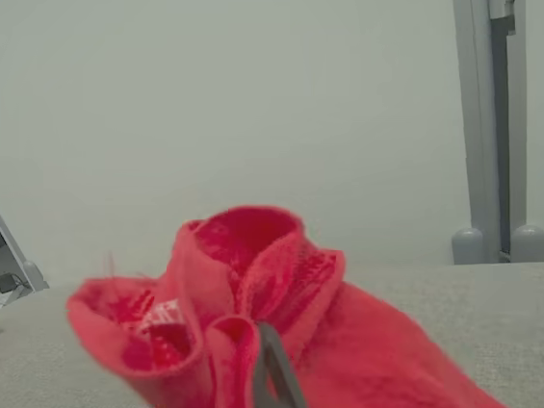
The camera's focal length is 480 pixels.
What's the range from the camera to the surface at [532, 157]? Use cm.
62.0 cm.

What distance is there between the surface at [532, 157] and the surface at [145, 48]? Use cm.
55.4 cm.

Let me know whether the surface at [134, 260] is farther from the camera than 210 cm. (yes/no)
No.

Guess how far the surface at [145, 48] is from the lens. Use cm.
76.1 cm.

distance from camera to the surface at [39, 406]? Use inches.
12.5 in.

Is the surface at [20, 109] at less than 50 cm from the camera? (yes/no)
No.

